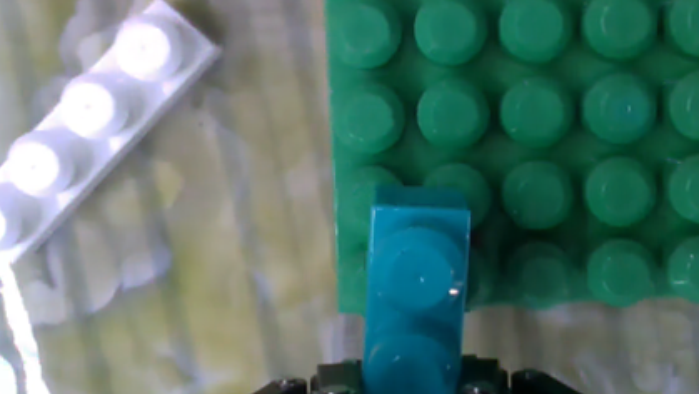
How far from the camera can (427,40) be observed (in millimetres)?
272

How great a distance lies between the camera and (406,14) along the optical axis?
0.906 feet

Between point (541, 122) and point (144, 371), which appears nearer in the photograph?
point (541, 122)

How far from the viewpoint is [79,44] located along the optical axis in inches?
13.41

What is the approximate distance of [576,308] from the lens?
1.157 ft

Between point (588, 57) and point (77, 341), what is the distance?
0.260m

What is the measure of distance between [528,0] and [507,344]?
16.8 centimetres

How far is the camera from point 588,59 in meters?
0.277

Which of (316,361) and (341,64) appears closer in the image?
(341,64)

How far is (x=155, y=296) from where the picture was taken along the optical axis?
1.179ft

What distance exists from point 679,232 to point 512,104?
8.5cm

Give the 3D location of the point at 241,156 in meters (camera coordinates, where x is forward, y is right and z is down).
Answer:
(0.346, -0.049, -0.019)

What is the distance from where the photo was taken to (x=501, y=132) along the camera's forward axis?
283mm

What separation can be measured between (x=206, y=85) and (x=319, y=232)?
0.273 feet

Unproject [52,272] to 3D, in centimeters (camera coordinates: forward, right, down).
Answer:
(35.9, -13.3, 3.4)

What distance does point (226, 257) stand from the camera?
35.5 cm

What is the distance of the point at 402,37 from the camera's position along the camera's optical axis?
27.7 centimetres

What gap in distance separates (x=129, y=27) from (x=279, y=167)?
3.43 inches

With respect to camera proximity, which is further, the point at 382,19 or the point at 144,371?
the point at 144,371

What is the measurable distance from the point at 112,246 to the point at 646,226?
233 mm

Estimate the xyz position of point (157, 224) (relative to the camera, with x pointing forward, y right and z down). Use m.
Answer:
(0.353, -0.086, 0.012)
